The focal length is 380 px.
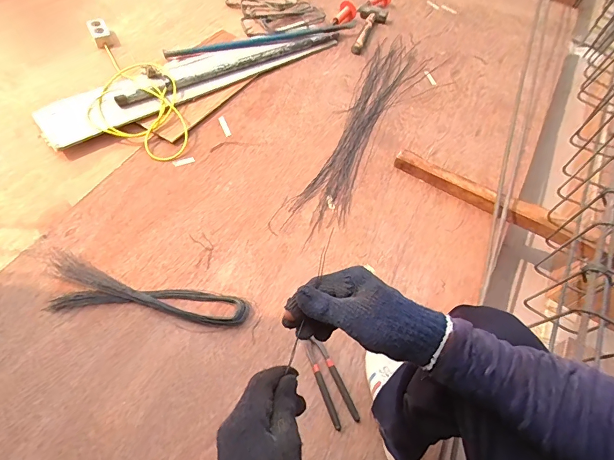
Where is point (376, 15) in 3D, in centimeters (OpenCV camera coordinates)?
(31.1, -95.9, 169.9)

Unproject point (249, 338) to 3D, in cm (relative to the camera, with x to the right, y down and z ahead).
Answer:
(-12.8, 24.1, 84.4)

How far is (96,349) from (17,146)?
2.240 feet

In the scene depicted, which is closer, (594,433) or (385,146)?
(594,433)

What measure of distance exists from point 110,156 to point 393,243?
83.8 cm

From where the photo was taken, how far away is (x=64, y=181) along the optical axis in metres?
1.03

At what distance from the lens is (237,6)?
162.8 centimetres

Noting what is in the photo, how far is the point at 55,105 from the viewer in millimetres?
1145

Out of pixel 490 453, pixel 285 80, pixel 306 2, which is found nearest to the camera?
pixel 490 453

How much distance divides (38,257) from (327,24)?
4.540 ft

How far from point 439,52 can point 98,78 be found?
132.4 centimetres

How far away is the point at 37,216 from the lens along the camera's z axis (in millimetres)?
964

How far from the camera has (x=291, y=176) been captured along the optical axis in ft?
3.64

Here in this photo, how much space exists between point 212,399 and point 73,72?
119.7 cm

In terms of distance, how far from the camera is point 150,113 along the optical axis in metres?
1.17

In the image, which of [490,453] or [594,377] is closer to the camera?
[594,377]

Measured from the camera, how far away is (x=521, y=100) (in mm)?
1294

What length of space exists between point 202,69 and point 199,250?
68.3cm

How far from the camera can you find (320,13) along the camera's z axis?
1651 mm

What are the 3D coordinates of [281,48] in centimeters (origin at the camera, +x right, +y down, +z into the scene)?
(-9.5, -67.9, 142.0)

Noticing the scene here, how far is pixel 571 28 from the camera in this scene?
1.99 metres

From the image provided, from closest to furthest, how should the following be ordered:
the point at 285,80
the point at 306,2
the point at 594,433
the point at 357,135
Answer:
the point at 594,433
the point at 357,135
the point at 285,80
the point at 306,2

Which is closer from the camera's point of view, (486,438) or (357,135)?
(486,438)
